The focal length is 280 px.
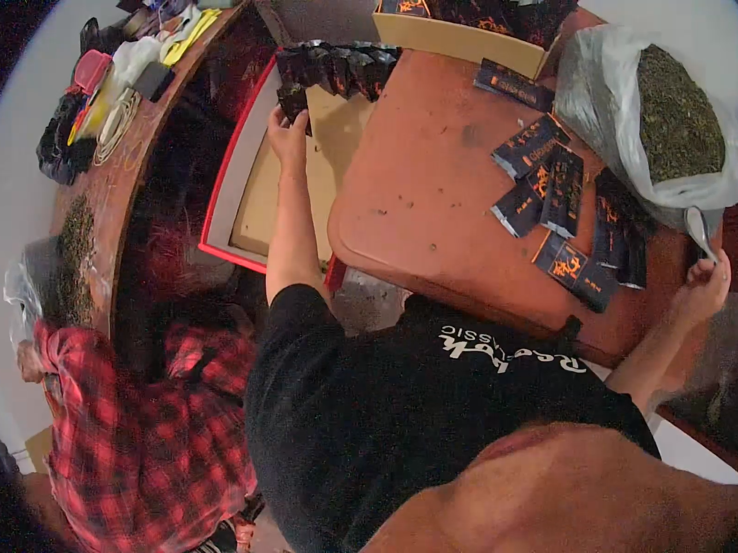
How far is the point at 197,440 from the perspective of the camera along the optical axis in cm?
37.7

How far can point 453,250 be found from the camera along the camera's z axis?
1.198 feet

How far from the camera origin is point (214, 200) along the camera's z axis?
0.550 metres

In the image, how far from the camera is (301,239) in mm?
424

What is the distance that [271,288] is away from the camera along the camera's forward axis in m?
0.387

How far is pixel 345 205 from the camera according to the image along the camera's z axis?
16.20 inches

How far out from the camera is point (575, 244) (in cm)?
30.9

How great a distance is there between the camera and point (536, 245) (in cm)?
33.0
